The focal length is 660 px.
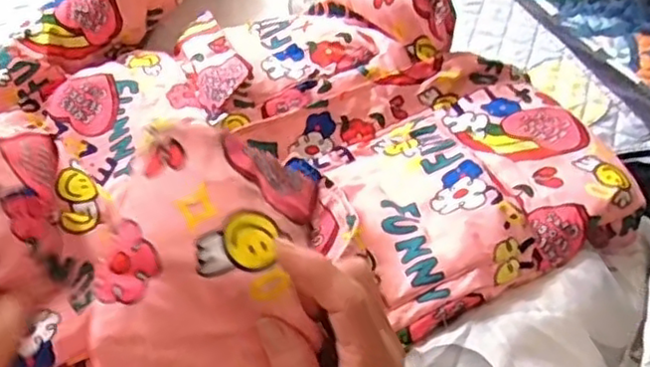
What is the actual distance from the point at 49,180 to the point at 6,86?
0.610 ft

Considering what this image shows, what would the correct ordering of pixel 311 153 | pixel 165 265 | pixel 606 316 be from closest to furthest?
1. pixel 165 265
2. pixel 606 316
3. pixel 311 153

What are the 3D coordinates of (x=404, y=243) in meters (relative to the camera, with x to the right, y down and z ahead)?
(0.059, 0.049, 0.526)

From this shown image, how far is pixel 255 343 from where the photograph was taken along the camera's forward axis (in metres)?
0.338

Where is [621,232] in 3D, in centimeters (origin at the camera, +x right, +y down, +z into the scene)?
(25.7, 4.6, 61.4)

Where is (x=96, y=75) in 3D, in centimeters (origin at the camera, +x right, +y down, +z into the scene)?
(-23.2, -10.8, 65.5)

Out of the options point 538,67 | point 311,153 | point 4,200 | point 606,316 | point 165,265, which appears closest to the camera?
point 165,265

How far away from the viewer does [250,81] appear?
2.173 ft

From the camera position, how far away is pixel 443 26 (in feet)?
2.266

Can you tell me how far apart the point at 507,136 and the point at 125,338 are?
43.3cm

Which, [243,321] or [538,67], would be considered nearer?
[243,321]

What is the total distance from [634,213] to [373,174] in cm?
22.7

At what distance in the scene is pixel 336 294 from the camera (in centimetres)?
31.4

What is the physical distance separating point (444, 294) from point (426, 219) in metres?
0.071

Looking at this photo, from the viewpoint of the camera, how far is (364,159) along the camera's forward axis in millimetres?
632

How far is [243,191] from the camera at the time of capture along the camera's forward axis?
1.155ft

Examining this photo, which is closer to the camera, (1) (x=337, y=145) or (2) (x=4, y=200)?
(2) (x=4, y=200)

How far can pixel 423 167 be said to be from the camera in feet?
1.958

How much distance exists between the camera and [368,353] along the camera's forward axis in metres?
0.318

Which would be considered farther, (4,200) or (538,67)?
(538,67)

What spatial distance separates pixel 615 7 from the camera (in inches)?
35.82

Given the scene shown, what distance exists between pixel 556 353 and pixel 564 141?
0.716 ft

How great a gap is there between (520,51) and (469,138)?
10.58 inches
